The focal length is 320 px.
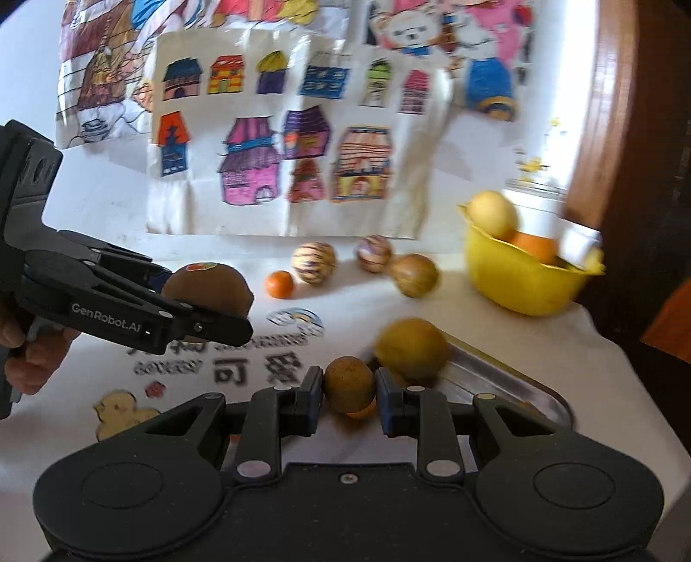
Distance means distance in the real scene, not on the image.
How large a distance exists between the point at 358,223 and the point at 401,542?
1.379 feet

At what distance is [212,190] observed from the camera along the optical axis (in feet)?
1.179

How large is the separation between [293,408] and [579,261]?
1.335ft

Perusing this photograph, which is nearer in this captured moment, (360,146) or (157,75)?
(157,75)

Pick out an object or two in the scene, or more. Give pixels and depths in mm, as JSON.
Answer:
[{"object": "brownish pear", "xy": [415, 276], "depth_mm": 365}, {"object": "yellow lemon-like fruit", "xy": [413, 350], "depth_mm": 254}, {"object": "small round tan-brown fruit", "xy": [349, 386], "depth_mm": 137}, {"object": "small mandarin", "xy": [280, 284], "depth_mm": 349}]

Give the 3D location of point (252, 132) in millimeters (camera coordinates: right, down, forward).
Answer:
(-114, -195, 332)

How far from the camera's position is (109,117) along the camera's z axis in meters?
0.265

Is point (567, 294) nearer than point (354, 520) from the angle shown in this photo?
No

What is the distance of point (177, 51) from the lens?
233 millimetres

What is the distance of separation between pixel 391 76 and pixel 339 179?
15.2cm

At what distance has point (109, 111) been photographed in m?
0.261

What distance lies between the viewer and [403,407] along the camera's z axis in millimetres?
101

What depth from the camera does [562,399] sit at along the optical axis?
0.813 ft

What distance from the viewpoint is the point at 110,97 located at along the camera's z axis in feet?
0.821

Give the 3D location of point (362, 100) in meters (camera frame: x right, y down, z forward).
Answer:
(0.016, -0.241, 0.340)

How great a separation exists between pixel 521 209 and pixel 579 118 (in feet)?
0.749

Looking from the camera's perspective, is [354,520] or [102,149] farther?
[102,149]

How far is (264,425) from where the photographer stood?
74 mm
